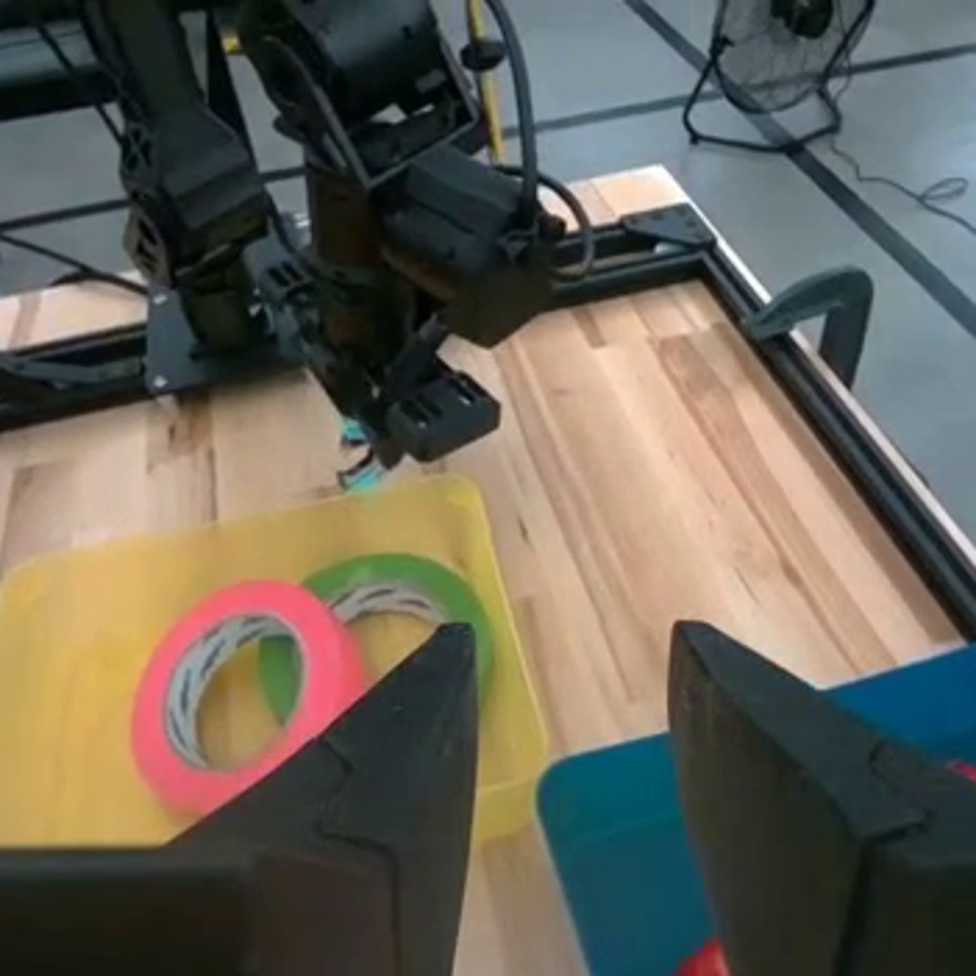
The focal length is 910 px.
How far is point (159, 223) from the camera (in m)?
0.576
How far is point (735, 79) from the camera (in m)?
2.576
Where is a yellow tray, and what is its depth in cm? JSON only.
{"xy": [93, 599], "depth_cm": 49.7}
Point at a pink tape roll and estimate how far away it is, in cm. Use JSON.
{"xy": [259, 610], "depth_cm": 45.9}
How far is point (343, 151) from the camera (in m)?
0.383
